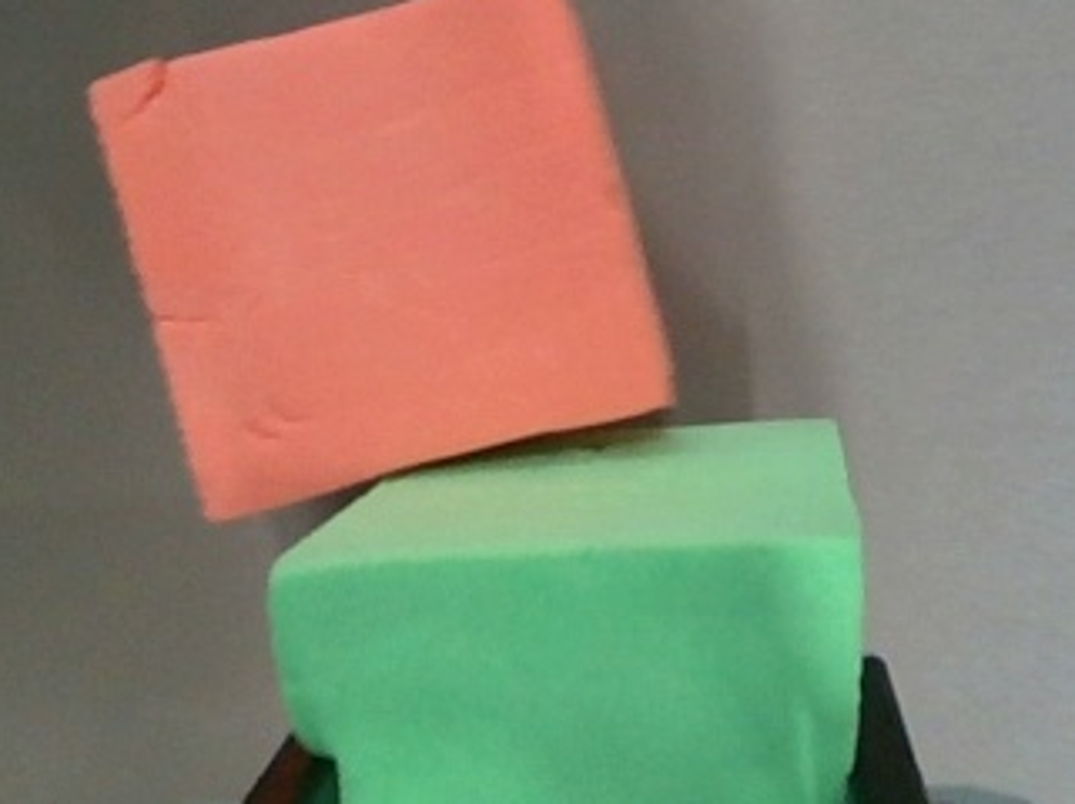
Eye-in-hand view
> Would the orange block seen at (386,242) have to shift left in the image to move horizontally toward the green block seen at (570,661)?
no
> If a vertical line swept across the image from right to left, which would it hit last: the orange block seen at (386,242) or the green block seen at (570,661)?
the orange block
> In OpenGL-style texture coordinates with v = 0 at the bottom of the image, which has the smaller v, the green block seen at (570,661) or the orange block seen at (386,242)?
the green block
